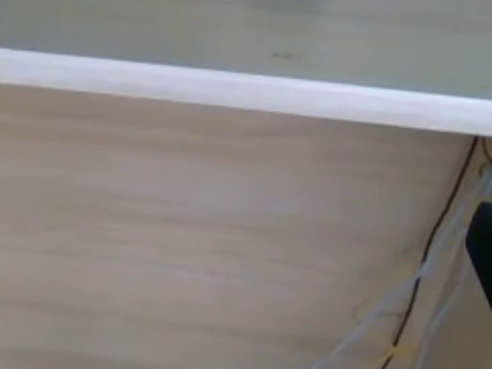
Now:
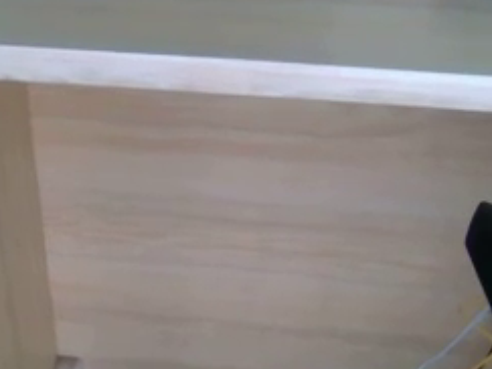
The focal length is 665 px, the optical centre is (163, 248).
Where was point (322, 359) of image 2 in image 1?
[226, 357]
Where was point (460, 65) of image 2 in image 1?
[198, 61]
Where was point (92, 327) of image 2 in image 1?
out of view
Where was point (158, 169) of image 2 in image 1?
[53, 160]
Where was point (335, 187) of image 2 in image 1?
[227, 185]
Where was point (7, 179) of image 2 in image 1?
out of view
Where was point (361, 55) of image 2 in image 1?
[103, 47]
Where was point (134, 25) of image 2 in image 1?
out of view
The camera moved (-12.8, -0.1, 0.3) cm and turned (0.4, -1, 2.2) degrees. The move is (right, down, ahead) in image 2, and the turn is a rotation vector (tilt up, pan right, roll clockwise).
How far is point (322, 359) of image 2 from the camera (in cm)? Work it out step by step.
In image 1: (226, 357)
Lens distortion: small
Corrected for the turn = (226, 357) rotated by (-0.4, 1, -2.2) degrees = (242, 359)
Shift in x = 242 - 322 = -80 px
Pixels from centre = 242 - 163 = 79 px
Depth = (focal length × move right - pixels from centre × move ahead) / shift = (665 × (-12.8) - 79 × 0.3) / (-80) = (-8512 - 23.7) / (-80) = -8535.7 / (-80) = 106.7 cm
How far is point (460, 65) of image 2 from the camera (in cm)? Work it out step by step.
In image 1: (198, 61)
Lens distortion: small
Corrected for the turn = (198, 61) rotated by (-0.4, 1, -2.2) degrees = (202, 64)
Shift in x = 202 - 460 = -258 px
Pixels from centre = 202 - 163 = 39 px
Depth = (focal length × move right - pixels from centre × move ahead) / shift = (665 × (-12.8) - 39 × 0.3) / (-258) = (-8512 - 11.7) / (-258) = -8523.7 / (-258) = 33.0 cm
